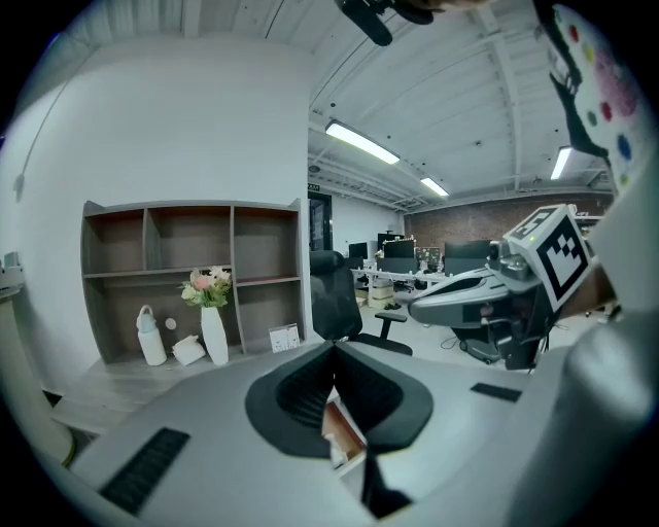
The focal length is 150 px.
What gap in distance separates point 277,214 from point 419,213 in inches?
214.09

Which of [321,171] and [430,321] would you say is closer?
[430,321]

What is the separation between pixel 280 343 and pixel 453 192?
5.445 m

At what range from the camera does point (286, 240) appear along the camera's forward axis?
70.0 centimetres

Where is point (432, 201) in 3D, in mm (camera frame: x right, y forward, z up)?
(3266, 4178, 2014)

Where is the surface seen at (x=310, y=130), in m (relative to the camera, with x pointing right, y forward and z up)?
(-0.267, 1.776, 1.900)

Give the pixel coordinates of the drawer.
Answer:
(349,431)

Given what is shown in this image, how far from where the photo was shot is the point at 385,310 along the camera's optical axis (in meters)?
2.854

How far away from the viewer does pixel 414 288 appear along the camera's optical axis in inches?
150.00

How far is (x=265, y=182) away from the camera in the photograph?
2.082 ft

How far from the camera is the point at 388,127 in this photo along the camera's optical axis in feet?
5.615

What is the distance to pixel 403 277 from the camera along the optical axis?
2299 millimetres

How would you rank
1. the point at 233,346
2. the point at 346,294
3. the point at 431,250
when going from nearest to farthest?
the point at 233,346 < the point at 346,294 < the point at 431,250

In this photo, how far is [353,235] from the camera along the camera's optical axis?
13.399ft

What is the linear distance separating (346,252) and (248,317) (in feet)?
11.414

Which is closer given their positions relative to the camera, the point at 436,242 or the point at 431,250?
the point at 431,250

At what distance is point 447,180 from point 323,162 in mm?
3050

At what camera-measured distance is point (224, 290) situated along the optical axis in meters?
0.458
